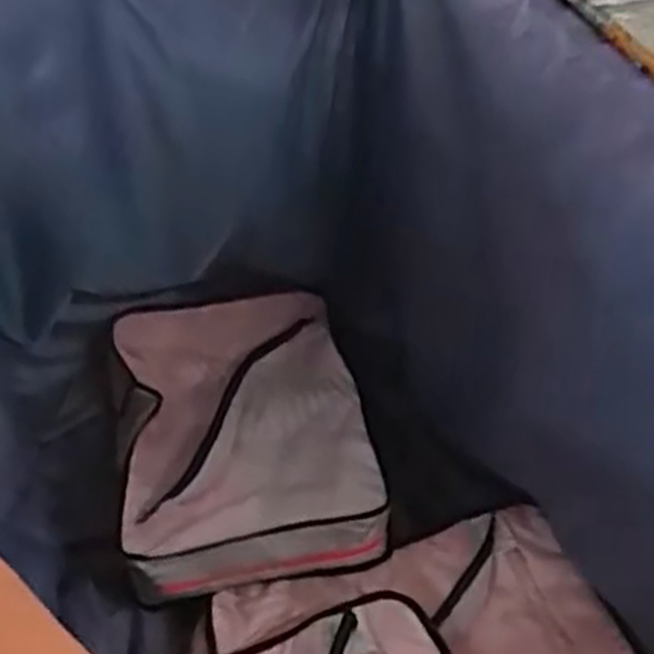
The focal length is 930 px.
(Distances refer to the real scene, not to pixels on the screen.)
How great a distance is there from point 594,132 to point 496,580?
1.825 ft

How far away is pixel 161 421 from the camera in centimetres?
131.6

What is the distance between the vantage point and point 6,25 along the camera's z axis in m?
1.03

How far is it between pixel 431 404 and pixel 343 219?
0.952 feet

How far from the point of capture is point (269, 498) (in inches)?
46.66

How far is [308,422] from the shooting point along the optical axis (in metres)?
1.27

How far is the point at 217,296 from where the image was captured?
141.7cm

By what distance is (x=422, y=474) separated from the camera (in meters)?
1.31

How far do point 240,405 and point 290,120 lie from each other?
41.4 cm

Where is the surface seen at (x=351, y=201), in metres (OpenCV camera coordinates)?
(0.031, -0.159, 1.194)

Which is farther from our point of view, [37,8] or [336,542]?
[336,542]

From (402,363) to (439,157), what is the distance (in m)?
0.34

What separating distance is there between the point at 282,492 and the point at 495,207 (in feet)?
1.45

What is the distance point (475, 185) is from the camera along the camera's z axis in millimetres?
1105

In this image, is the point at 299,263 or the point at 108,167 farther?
the point at 299,263

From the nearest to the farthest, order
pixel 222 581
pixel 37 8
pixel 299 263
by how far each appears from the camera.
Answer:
pixel 37 8 < pixel 222 581 < pixel 299 263

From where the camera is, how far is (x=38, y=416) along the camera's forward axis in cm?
129.5

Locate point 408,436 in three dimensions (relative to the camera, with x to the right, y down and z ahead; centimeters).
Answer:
(11.7, 15.6, 133.0)

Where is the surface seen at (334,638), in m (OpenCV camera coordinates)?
(0.009, 0.358, 1.059)

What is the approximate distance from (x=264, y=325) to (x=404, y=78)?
0.45 meters

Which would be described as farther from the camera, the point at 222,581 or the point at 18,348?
the point at 18,348

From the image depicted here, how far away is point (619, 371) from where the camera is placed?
96.8 cm

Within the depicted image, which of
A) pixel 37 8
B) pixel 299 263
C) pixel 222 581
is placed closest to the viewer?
pixel 37 8
